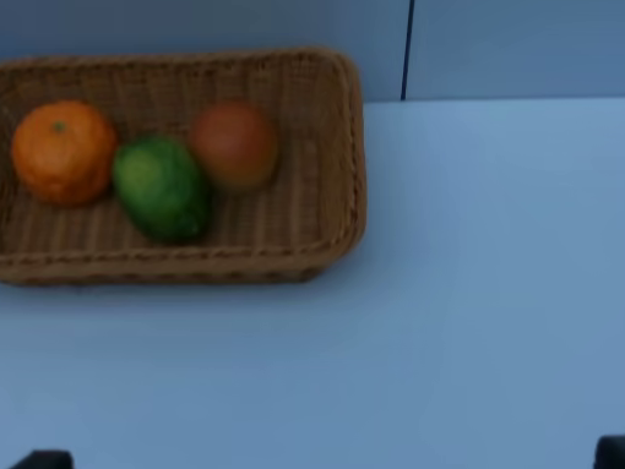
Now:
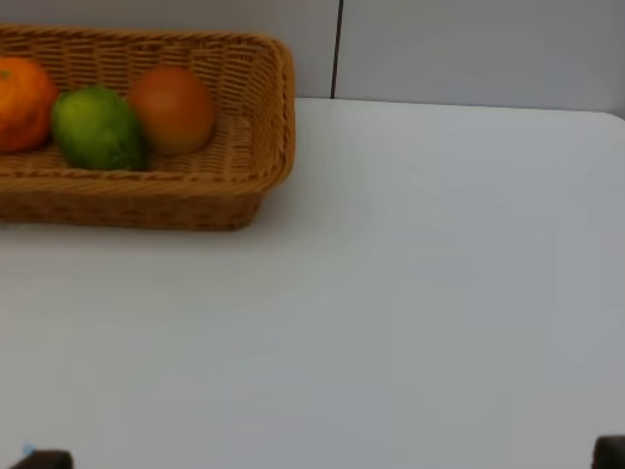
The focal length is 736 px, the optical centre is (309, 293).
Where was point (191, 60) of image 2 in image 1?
[251, 83]
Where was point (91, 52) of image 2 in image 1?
[145, 82]
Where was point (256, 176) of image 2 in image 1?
[328, 245]
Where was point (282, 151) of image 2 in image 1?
[353, 208]
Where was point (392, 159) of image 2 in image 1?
[471, 177]
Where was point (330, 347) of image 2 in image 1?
[414, 421]
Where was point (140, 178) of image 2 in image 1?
[208, 254]
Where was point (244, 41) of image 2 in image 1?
[305, 58]
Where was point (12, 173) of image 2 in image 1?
[80, 256]
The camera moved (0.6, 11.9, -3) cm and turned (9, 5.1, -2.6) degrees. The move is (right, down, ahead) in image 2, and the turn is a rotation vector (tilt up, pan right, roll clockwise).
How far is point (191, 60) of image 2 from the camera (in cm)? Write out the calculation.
In image 1: (251, 83)
Lens distortion: small
With the camera's turn undone = (251, 83) rotated by (-9, -5.1, 2.6) degrees = (194, 198)
Shift in y = 198 − 60 = 138 px
Pixels from centre = 198 − 293 = -95 px
Depth = (focal length × move down − pixels from centre × move ahead) / shift = (736 × 11.9 − (-95) × (-3)) / 138 = (8758.4 − 285) / 138 = 8473.4 / 138 = 61.4 cm
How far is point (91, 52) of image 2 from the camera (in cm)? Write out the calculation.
In image 1: (145, 82)
Lens distortion: small
With the camera's turn undone = (145, 82) rotated by (-9, -5.1, 2.6) degrees = (88, 191)
Shift in y = 191 − 52 = 139 px
Pixels from centre = 191 − 293 = -102 px
Depth = (focal length × move down − pixels from centre × move ahead) / shift = (736 × 11.9 − (-102) × (-3)) / 139 = (8758.4 − 306) / 139 = 8452.4 / 139 = 60.8 cm
